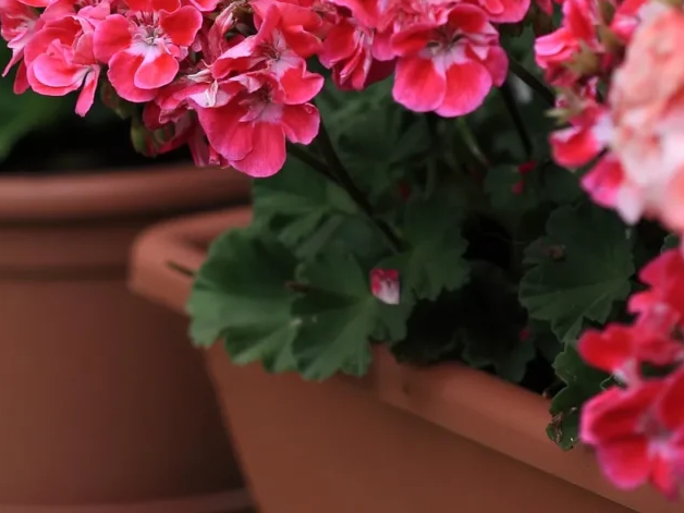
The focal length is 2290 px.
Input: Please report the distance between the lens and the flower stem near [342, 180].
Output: 873 mm
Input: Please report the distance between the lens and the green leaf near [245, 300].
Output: 924 mm
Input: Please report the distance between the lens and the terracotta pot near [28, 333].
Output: 1184 mm
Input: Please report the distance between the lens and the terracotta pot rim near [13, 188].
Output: 1143 mm
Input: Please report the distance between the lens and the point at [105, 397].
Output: 1192 mm
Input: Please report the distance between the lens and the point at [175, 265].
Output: 992 mm
